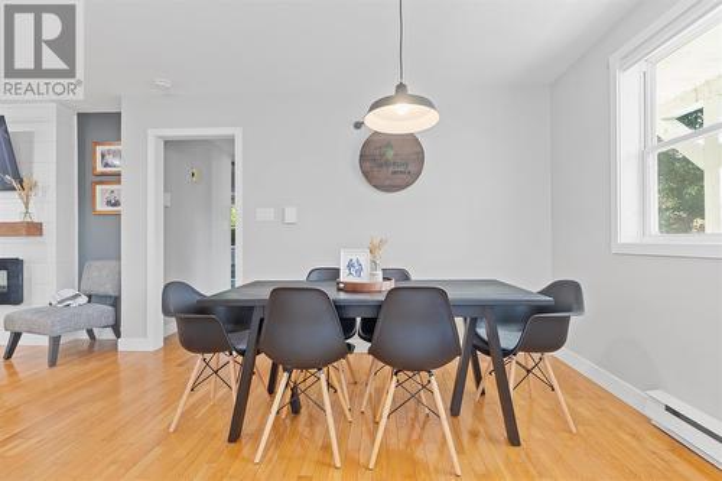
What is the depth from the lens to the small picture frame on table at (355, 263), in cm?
236.9
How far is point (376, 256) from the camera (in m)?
2.422
